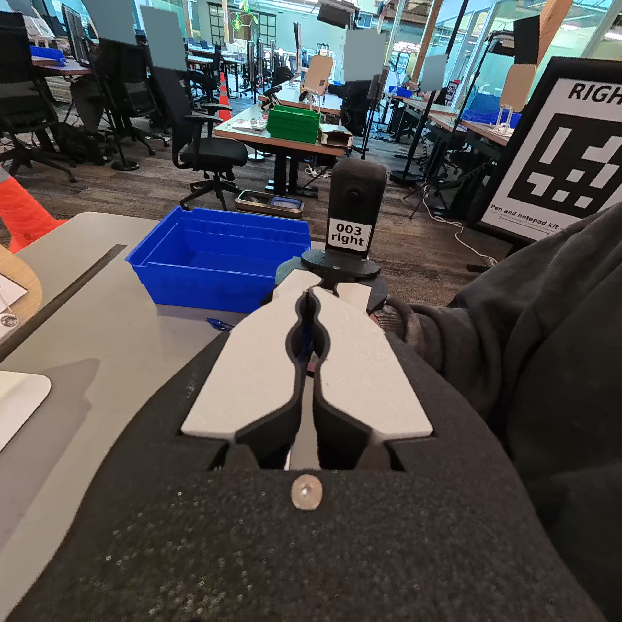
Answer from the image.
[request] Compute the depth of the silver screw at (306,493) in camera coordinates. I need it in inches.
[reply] 2.0in
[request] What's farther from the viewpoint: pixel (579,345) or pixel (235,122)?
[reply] pixel (235,122)
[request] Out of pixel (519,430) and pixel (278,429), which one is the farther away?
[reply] pixel (519,430)
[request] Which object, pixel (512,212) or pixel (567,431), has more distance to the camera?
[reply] pixel (512,212)
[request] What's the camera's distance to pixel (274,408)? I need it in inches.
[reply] 2.7in
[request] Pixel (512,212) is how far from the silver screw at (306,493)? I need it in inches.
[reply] 29.3in
